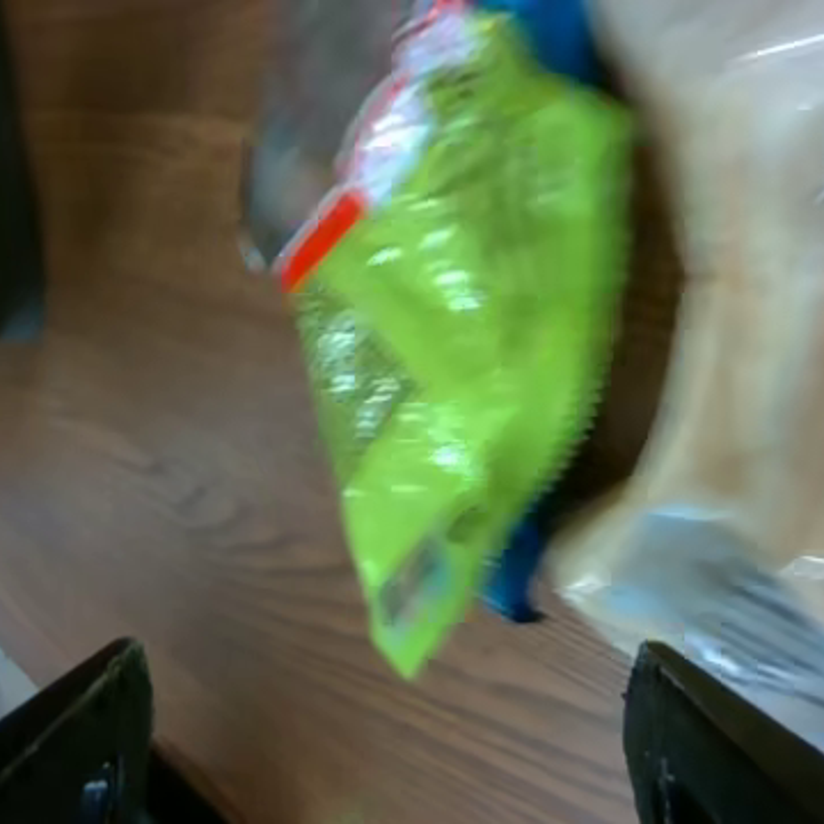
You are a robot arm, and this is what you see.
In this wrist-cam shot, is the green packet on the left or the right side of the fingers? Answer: In this image, the green packet sits on the gripper's right.
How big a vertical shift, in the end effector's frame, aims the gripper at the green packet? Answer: Seen from the wrist camera, the green packet sits off the gripper axis vertically, at 3.6 cm up.
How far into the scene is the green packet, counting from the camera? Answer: From the lens, the green packet is about 14.6 cm away.
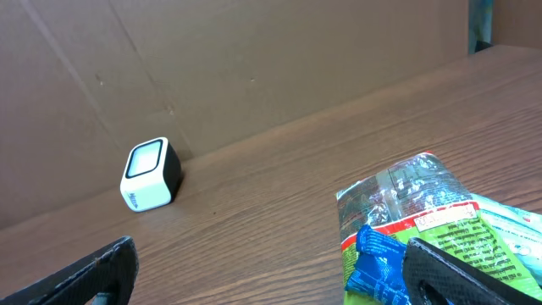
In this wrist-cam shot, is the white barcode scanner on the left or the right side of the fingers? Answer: In this image, the white barcode scanner sits on the gripper's left.
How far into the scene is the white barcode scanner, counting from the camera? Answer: From the lens, the white barcode scanner is about 48.4 cm away.
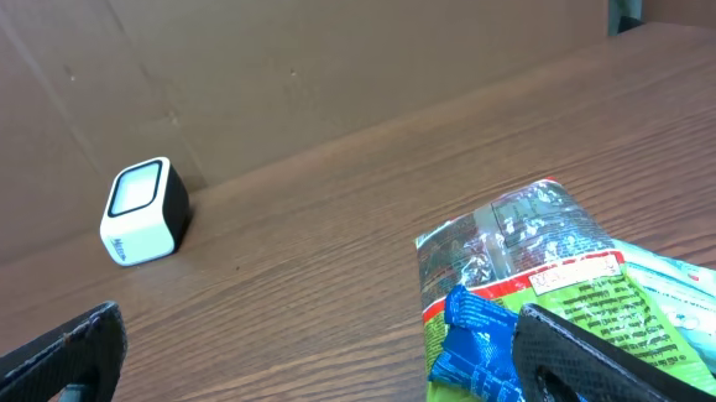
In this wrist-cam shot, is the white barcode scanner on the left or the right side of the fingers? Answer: In this image, the white barcode scanner sits on the gripper's left.
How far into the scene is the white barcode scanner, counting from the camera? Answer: From the lens, the white barcode scanner is about 48.8 cm away.
